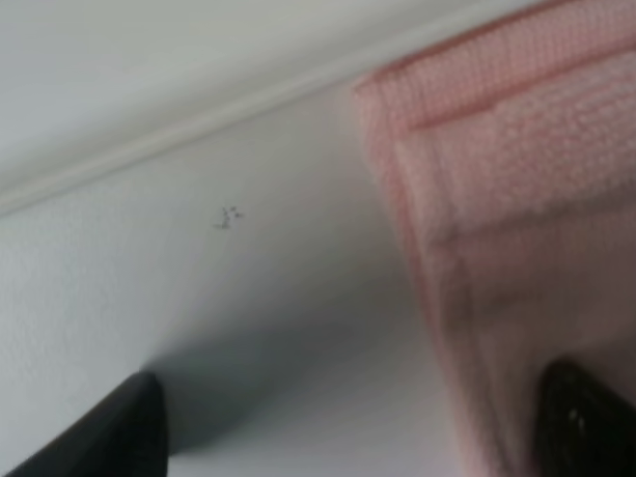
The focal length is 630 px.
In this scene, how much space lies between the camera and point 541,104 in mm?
103

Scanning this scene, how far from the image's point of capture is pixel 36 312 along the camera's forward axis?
117mm

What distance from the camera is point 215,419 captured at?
12.0cm

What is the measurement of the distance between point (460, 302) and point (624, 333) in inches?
1.15

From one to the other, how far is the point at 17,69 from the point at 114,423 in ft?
0.20

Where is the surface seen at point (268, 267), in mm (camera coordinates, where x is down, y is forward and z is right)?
(5, 115, -9)

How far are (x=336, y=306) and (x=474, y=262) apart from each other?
26 millimetres

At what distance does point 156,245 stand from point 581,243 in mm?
74

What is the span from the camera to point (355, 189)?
112 millimetres

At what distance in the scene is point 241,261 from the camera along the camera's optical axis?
115 millimetres

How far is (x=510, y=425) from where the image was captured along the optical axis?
116mm

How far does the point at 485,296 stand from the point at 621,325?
0.03 m

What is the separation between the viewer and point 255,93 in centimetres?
10.8

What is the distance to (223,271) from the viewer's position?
0.12 metres

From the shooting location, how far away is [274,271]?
116 mm

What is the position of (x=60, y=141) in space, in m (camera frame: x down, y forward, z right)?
(-0.017, 0.108, -0.044)

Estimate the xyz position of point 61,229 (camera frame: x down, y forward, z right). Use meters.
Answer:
(-0.002, 0.113, -0.045)

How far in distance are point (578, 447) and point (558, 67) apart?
0.195ft
